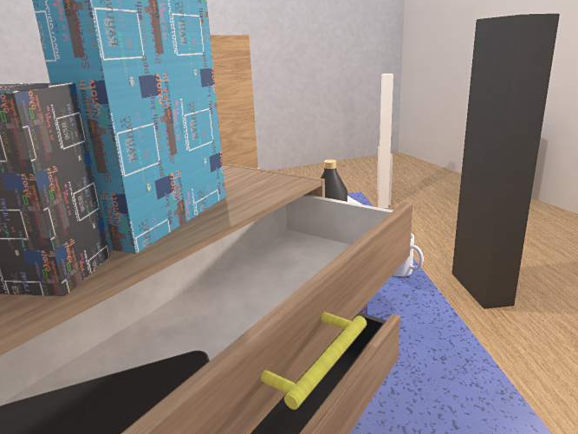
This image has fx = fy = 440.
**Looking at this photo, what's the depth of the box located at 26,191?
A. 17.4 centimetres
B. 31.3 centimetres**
B. 31.3 centimetres

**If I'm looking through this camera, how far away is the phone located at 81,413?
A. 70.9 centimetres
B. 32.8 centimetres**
B. 32.8 centimetres

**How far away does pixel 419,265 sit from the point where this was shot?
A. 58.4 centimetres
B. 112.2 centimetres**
B. 112.2 centimetres

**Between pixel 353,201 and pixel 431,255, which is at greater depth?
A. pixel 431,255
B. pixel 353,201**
A. pixel 431,255

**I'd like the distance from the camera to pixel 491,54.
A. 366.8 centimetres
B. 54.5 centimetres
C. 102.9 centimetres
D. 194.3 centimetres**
D. 194.3 centimetres

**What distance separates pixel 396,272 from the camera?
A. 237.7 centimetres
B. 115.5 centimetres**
B. 115.5 centimetres

